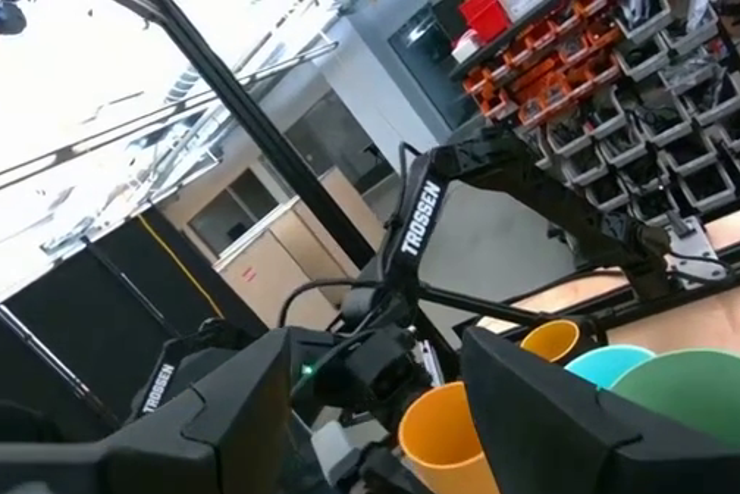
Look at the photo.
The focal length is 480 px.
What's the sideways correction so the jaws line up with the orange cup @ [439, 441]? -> 7.3 centimeters right.
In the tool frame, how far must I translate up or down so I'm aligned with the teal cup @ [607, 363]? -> Shift 15.0 centimeters down.
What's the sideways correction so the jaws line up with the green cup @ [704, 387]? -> 21.4 centimeters right.
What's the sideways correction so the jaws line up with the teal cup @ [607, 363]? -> 21.1 centimeters right.
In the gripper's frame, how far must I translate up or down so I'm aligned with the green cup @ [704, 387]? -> It's 11.2 centimeters down in the gripper's frame.
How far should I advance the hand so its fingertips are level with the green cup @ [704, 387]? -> Around 14.5 centimeters forward.
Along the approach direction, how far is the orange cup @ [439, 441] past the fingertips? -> About 19.4 centimeters along the axis.
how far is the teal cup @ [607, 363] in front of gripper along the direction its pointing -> 23.1 centimeters forward.
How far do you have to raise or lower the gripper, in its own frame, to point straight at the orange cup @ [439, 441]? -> It's 19.5 centimeters down.
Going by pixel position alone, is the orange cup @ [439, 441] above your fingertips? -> No.
